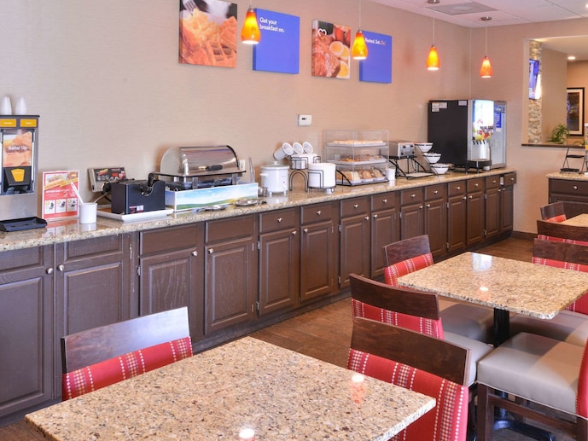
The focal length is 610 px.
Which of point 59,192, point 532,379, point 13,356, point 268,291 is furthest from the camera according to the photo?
point 268,291

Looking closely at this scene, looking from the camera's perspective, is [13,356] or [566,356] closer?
[566,356]

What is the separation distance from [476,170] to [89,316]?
509cm

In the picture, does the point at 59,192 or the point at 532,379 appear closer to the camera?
the point at 532,379

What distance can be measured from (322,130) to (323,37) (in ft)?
2.80

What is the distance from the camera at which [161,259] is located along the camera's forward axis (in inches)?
150

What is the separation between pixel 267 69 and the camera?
517cm

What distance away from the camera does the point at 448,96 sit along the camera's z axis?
7.59 m

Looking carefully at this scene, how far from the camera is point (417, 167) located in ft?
22.9

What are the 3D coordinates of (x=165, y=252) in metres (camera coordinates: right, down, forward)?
(-0.78, 0.19, 3.84)

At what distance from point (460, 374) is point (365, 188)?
3709mm

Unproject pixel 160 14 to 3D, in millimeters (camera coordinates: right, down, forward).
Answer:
(-930, -1447, 4395)

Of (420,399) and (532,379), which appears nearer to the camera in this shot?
(420,399)

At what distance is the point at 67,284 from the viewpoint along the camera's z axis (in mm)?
3379

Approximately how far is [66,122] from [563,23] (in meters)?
5.92

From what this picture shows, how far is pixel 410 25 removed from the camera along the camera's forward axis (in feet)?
22.2

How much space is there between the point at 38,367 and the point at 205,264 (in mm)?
1156

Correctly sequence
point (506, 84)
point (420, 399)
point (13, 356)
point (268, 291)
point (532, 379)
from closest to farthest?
point (420, 399)
point (532, 379)
point (13, 356)
point (268, 291)
point (506, 84)

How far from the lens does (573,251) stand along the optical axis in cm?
329

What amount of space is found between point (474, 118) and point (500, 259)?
3952mm

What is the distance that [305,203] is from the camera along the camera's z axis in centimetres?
464

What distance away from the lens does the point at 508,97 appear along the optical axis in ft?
25.1

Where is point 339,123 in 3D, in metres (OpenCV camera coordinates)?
(0.44, -0.95, 5.97)
